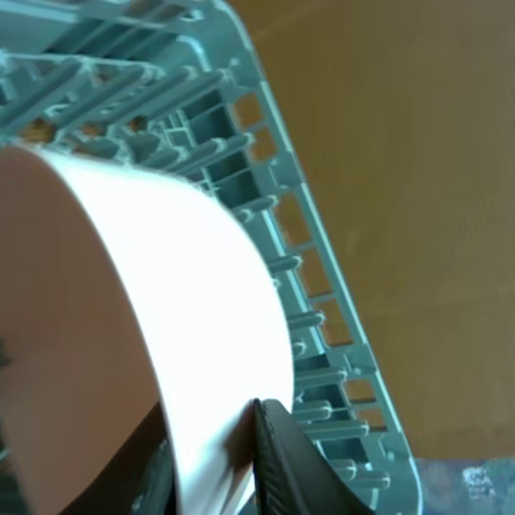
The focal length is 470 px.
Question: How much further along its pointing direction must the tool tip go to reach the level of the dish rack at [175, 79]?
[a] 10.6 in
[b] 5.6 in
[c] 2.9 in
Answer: [a]

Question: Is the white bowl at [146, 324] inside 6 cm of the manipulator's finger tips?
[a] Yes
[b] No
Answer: [a]

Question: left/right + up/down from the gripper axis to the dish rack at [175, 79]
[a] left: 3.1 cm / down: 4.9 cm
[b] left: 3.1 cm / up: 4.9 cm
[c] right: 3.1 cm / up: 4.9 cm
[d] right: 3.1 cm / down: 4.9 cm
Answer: [b]

